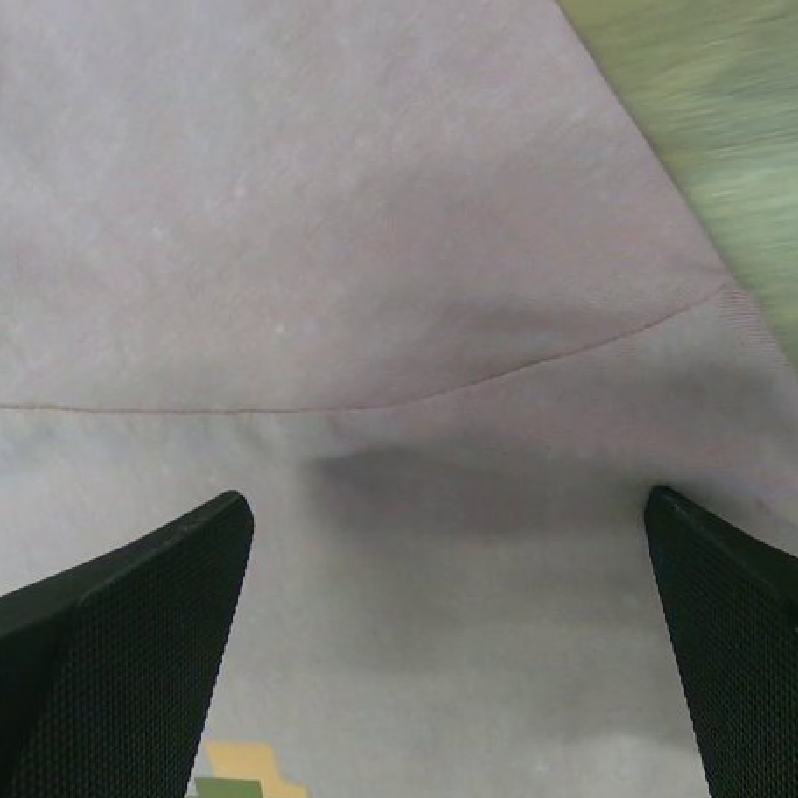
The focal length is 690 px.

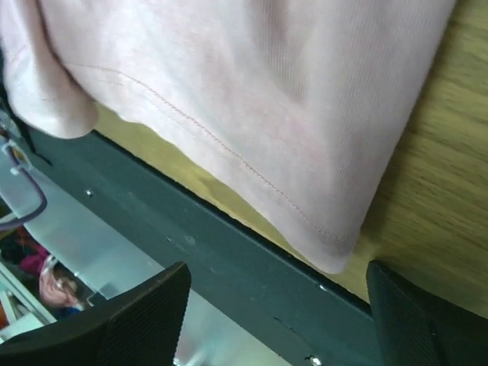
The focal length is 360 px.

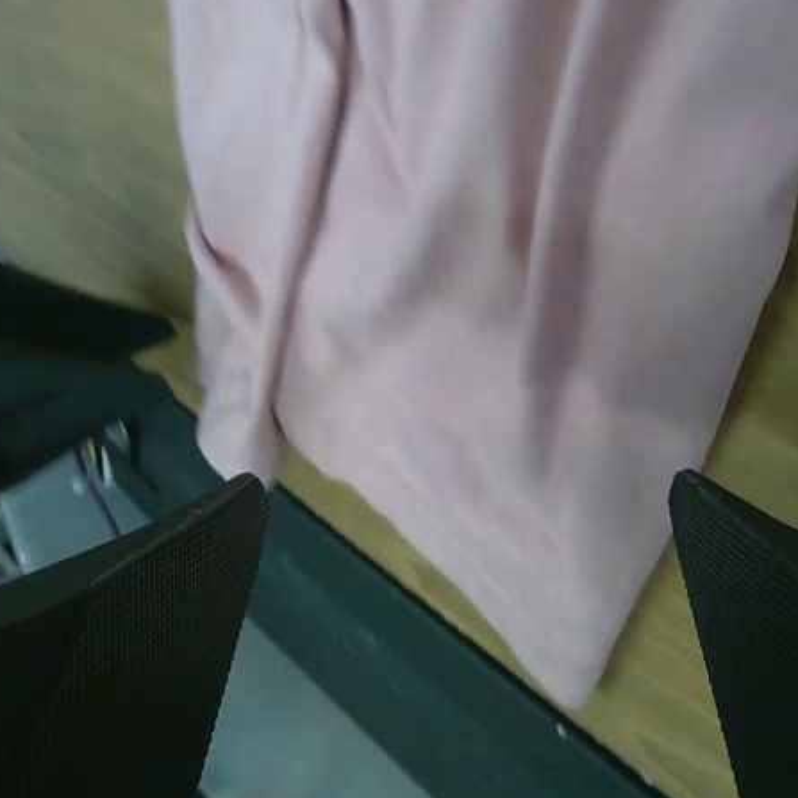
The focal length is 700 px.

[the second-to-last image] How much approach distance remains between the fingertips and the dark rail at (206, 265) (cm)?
6.4 centimetres
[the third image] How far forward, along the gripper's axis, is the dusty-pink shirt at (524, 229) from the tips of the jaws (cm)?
7.2 centimetres
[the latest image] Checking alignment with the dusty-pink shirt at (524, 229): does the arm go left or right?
right
